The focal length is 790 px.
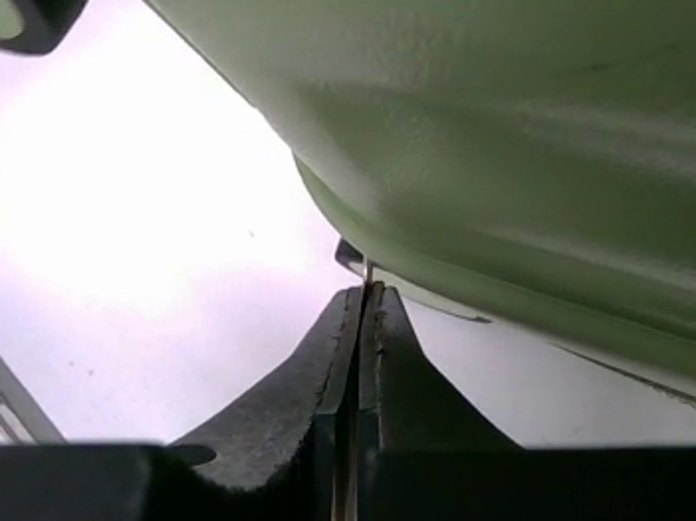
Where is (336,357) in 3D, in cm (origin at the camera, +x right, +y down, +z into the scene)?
(-0.1, 1.3, 10.9)

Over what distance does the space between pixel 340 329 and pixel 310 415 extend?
34 millimetres

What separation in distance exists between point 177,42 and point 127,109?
1.60 inches

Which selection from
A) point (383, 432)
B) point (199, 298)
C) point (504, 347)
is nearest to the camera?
point (383, 432)

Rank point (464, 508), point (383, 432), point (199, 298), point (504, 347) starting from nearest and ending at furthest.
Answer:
point (464, 508), point (383, 432), point (504, 347), point (199, 298)

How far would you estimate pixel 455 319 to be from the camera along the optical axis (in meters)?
0.269

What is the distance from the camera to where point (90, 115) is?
1.296 ft

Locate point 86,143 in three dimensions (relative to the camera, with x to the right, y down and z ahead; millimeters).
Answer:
(-128, -58, 390)

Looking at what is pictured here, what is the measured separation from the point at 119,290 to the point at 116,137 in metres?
0.081

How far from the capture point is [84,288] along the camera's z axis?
35.7cm

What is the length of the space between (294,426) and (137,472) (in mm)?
52

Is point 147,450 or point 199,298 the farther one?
point 199,298

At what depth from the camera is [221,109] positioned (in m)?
0.353

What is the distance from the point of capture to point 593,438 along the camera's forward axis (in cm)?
23.6

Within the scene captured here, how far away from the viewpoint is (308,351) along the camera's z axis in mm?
112

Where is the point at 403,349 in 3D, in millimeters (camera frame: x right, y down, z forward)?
(8, 12, 112)

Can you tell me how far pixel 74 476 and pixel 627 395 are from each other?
224mm

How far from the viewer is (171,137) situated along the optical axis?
0.362 meters

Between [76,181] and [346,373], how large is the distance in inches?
12.31

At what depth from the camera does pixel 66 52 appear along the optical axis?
1.380ft

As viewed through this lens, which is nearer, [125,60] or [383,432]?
[383,432]

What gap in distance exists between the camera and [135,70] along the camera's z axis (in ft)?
1.278

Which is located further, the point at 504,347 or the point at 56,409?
the point at 56,409
